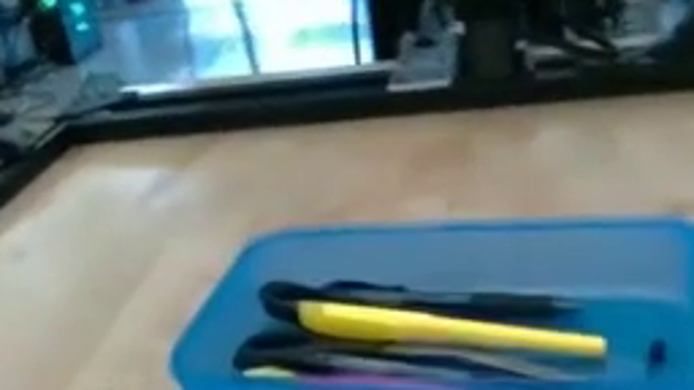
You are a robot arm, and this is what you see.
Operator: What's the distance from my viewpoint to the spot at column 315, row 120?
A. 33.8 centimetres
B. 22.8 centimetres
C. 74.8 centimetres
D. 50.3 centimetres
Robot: C. 74.8 centimetres
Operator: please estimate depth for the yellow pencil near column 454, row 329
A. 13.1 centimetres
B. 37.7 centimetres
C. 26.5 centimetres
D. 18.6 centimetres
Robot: B. 37.7 centimetres
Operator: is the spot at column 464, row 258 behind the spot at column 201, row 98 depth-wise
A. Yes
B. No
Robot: B. No
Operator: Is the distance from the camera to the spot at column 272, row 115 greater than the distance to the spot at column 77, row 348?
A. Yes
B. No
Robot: A. Yes
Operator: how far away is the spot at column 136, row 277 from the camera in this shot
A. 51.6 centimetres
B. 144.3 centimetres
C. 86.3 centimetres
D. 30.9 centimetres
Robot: A. 51.6 centimetres
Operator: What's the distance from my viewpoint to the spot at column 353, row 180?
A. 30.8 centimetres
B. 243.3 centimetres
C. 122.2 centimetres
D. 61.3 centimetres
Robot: D. 61.3 centimetres
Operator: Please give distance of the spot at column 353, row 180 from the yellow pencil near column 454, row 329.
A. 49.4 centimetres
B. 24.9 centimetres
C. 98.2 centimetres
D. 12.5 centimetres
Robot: B. 24.9 centimetres
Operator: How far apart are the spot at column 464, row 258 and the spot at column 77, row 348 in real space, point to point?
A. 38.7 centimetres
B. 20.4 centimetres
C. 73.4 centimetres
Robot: B. 20.4 centimetres
